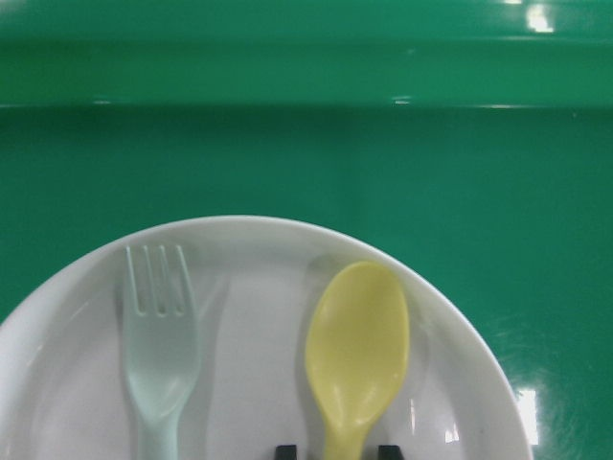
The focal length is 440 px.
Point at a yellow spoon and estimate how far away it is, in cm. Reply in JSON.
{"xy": [358, 345], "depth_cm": 14.8}
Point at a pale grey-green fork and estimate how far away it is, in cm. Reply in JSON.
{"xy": [157, 355], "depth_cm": 15.3}
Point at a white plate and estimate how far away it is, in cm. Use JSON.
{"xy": [249, 287], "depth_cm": 15.7}
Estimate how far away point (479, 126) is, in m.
0.16
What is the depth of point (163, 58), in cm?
15.7
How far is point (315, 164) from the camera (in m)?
0.16
